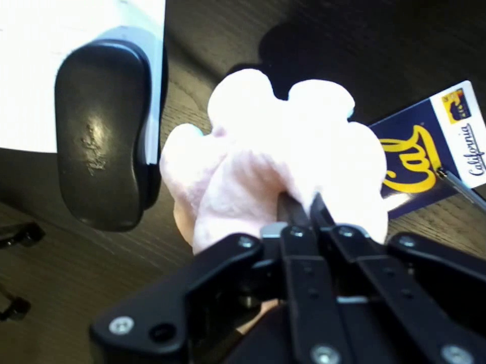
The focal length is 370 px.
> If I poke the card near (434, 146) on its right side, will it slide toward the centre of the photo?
yes
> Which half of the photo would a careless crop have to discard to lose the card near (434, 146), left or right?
right
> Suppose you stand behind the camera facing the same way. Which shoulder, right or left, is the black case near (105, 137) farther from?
right
